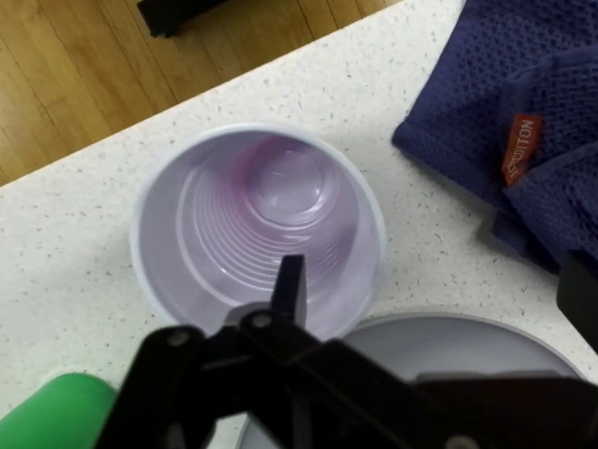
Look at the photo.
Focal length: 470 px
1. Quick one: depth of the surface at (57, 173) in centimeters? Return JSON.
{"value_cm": 29.5}
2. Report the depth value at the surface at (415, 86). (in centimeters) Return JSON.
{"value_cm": 26.3}
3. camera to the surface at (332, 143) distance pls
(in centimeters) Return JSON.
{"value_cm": 27.6}
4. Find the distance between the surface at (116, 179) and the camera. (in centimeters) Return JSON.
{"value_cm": 29.4}
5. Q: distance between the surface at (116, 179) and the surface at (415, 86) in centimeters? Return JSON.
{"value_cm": 18.5}
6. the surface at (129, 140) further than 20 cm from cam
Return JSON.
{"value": true}
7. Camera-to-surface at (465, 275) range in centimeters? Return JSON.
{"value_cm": 29.4}
